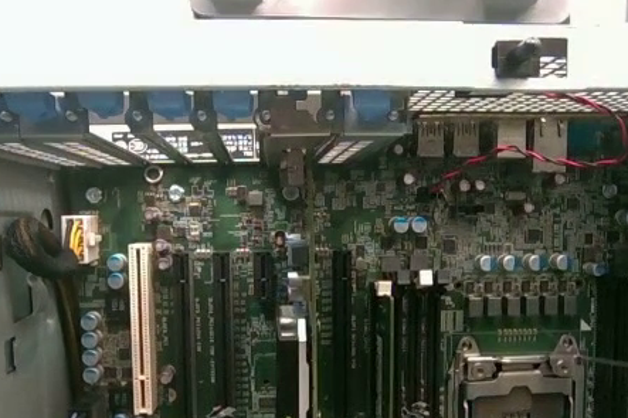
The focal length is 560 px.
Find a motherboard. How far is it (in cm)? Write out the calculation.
Position in the image: (352, 301)
Endpoints: (97, 393), (599, 327)
Size in the image = √((599 - 97)² + (393 - 327)²) = 506 px
Physical size ≈ 27.0 cm
Depth = focal length · physical size / size in the image = 560 · 27.0 / 506 = 29.9 cm
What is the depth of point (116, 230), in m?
0.285
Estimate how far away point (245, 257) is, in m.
0.290
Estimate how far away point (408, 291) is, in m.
0.289
